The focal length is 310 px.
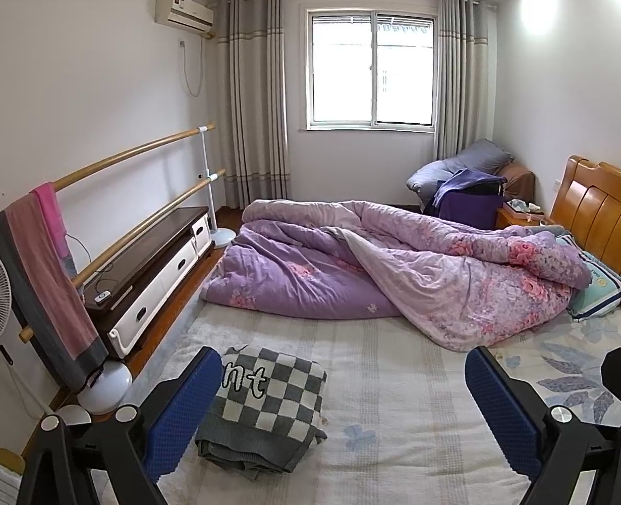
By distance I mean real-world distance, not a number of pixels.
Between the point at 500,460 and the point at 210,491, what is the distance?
0.70 metres

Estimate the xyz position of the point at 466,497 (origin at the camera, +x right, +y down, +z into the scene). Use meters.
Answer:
(0.330, 0.549, 0.460)

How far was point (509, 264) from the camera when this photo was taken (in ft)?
3.33

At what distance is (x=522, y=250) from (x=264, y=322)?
100.7cm

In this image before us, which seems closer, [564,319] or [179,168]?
[564,319]

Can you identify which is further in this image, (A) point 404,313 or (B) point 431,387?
(A) point 404,313

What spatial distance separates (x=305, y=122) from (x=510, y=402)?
330.7 centimetres

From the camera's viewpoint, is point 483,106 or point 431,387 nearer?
point 431,387

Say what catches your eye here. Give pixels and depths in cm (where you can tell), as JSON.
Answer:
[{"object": "low cabinet", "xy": [157, 265], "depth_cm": 187.0}, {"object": "air conditioner", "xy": [185, 10]}, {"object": "window", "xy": [372, 71]}, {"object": "pillow", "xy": [601, 286], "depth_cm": 90.3}, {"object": "rumpled purple quilt", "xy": [394, 270], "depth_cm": 108.7}, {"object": "bed", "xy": [394, 493], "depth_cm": 51.5}]

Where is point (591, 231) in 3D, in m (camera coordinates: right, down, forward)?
(1.494, -0.135, 1.144)

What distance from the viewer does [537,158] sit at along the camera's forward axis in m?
1.92

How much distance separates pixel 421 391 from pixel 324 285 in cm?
53.5

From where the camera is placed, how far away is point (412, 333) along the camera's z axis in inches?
38.79

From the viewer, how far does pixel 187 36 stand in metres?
2.27

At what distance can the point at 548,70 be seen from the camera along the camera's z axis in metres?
1.52

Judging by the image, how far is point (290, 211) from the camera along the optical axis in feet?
5.24

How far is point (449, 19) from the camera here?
218.0 cm

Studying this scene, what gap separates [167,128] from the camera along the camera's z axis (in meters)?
2.35
